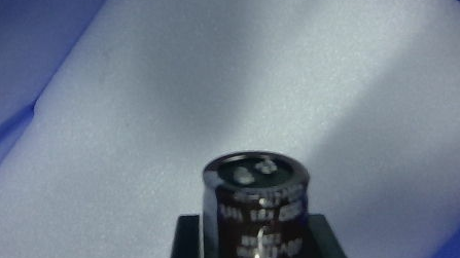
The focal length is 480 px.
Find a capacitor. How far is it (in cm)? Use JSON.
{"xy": [255, 190], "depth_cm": 13.0}
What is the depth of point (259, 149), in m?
0.227
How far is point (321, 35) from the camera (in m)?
0.214
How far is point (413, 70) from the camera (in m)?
0.217
